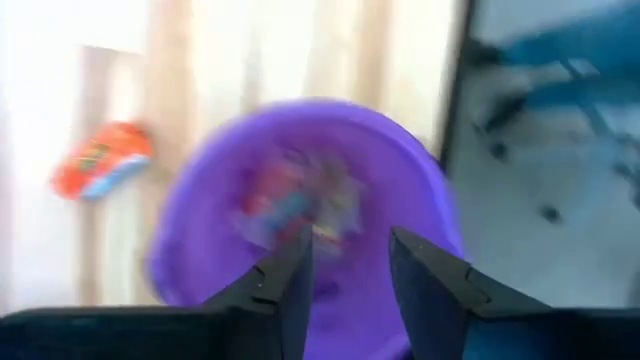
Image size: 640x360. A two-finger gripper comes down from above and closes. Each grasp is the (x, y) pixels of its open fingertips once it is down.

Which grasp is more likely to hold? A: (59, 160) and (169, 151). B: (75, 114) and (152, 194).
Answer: B

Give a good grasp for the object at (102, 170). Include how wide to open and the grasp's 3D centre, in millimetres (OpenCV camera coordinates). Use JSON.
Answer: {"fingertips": [[74, 125], [140, 193]], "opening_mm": 72, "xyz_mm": [-177, -18, 266]}

